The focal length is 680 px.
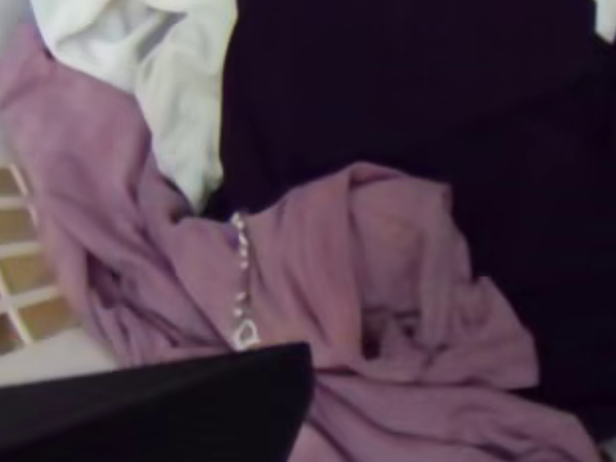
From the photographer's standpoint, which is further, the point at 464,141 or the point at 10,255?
the point at 10,255

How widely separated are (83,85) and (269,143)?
0.094m

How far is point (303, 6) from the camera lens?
0.750 ft

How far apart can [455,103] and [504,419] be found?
0.362 ft

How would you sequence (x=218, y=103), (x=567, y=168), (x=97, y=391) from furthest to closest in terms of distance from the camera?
(x=218, y=103)
(x=567, y=168)
(x=97, y=391)

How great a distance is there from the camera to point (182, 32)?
0.265 metres

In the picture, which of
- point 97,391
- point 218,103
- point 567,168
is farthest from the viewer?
point 218,103

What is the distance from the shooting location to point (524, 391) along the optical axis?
229 mm

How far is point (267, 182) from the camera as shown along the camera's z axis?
9.75 inches

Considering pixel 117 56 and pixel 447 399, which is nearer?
pixel 447 399

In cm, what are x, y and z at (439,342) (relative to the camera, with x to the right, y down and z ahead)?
(4.4, 3.8, 22.9)

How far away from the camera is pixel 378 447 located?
231mm

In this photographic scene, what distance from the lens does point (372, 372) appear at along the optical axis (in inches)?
9.14

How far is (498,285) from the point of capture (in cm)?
22.7

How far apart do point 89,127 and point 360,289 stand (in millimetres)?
134

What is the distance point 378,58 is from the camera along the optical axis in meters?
0.228

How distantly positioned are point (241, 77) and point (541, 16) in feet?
0.357

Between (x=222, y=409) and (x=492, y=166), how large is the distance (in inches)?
6.48

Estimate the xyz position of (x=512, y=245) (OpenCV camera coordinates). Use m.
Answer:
(0.070, 0.005, 0.226)

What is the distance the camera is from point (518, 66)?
0.220 meters

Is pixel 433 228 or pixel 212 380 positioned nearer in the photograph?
pixel 212 380

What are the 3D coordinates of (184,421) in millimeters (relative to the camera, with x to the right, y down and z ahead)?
(-15, 22, 77)

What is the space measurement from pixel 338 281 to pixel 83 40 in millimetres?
148
